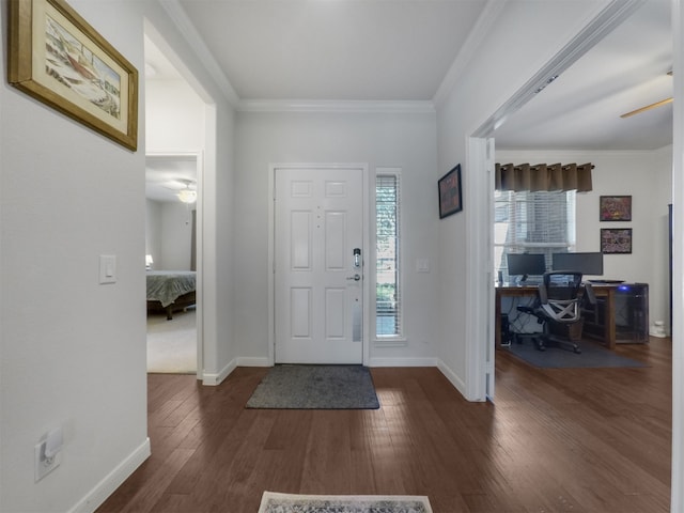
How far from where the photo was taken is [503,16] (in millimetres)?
1770

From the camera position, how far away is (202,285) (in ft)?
8.45

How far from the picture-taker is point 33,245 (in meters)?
1.03

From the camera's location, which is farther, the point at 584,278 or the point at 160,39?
the point at 584,278

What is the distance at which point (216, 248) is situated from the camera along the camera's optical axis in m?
2.56

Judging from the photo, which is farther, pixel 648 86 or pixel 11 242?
pixel 648 86

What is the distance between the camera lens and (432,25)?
198 cm

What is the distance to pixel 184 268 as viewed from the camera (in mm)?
8023

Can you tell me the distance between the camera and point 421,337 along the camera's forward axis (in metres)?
2.97

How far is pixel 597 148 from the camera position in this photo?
4137mm

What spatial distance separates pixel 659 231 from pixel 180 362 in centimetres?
665

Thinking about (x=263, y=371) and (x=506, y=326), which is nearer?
(x=263, y=371)

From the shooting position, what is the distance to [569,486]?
1.43 m

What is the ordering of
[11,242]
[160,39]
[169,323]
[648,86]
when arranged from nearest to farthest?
[11,242]
[160,39]
[648,86]
[169,323]

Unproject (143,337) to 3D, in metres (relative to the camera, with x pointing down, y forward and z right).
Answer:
(0.46, 1.62, -1.13)

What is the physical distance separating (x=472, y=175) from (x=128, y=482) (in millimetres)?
2869

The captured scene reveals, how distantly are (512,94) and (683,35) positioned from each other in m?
0.89

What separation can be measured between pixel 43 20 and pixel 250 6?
1210 millimetres

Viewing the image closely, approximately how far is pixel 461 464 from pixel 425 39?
281 centimetres

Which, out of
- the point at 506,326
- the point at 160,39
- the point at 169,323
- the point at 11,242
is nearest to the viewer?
the point at 11,242

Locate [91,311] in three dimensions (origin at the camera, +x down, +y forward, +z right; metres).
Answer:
(0.24, 1.26, -1.11)

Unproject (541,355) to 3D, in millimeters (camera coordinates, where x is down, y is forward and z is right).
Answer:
(1172, 3369, 2363)

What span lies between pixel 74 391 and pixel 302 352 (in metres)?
1.97
